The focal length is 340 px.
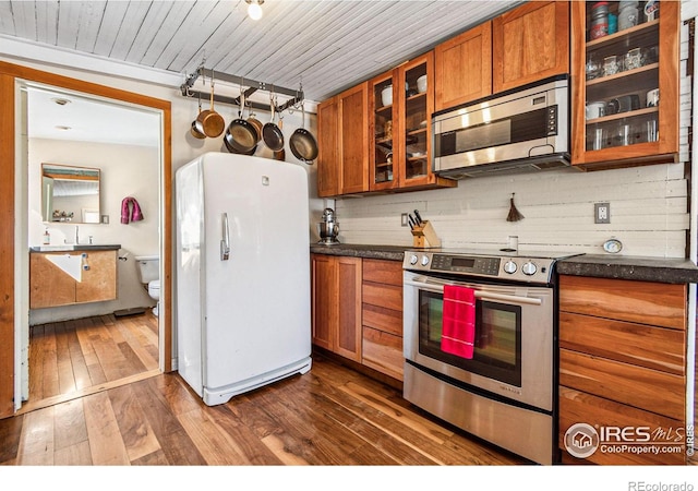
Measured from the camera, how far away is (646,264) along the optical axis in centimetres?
135

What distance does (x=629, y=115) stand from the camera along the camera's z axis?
1576mm

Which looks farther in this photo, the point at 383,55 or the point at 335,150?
the point at 335,150

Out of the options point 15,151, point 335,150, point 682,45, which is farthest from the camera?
point 335,150

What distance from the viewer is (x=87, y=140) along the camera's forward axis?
4348 mm

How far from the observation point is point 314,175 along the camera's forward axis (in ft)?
11.3

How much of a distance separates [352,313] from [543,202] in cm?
149

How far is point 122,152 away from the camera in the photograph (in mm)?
4590

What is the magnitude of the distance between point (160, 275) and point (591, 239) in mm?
2977

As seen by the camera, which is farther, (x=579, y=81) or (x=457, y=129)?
(x=457, y=129)

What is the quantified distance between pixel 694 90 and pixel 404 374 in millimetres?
2106

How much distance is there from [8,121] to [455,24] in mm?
2778

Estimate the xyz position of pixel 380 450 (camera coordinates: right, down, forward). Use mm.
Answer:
(156, 1026, 1682)

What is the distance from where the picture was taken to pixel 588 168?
6.05 ft

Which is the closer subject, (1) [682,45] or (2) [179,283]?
(1) [682,45]

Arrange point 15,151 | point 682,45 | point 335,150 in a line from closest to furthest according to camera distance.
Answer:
1. point 682,45
2. point 15,151
3. point 335,150

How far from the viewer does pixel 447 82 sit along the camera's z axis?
2.18 meters

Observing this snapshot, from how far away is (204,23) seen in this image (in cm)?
201

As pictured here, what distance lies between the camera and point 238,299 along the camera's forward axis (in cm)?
219

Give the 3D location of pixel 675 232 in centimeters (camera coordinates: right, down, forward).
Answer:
(161, -6, 165)

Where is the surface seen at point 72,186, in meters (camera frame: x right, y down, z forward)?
(-3.55, -0.76, 4.30)

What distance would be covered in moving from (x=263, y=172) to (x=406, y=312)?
133cm

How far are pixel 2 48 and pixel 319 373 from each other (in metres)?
2.92
